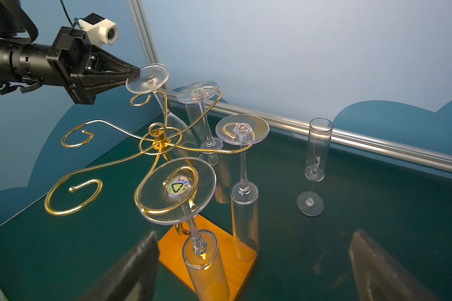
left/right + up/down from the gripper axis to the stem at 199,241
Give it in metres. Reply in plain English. It's 0.058 m to the left and 0.142 m down in the gripper's frame.
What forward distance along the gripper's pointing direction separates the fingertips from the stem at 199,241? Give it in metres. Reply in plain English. Approx. 0.100 m.
